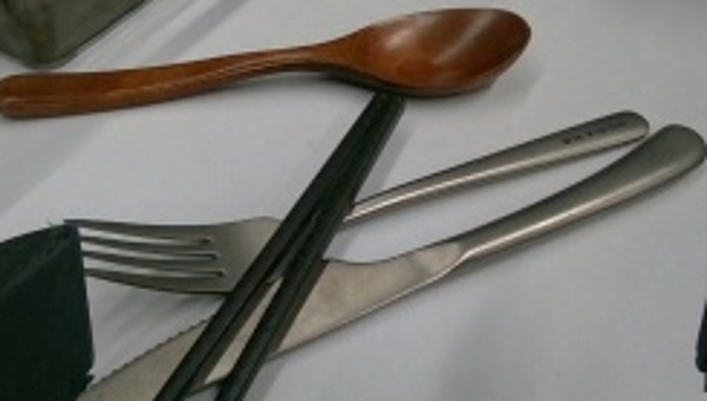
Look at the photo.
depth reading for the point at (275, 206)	7.5 inches.
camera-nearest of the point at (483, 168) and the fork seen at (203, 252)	The fork seen at (203, 252).
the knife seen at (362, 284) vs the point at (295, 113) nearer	The knife seen at (362, 284).
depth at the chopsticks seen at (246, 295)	6.5 inches.
